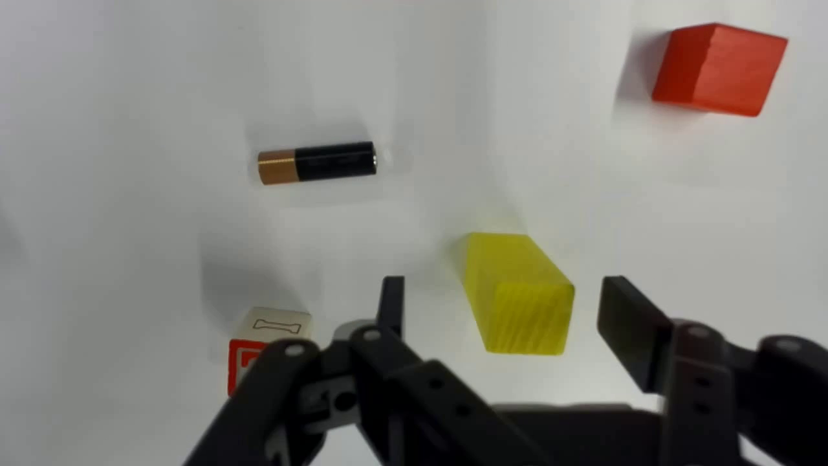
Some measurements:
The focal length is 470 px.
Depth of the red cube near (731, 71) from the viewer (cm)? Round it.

Approx. 17 centimetres

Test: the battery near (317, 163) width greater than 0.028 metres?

No

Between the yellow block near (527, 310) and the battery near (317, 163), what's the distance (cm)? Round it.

Approx. 10 centimetres

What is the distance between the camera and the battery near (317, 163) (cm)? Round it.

Approx. 19 centimetres

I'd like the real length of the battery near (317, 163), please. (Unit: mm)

Approx. 46 millimetres

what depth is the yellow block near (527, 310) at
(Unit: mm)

Approx. 158 millimetres

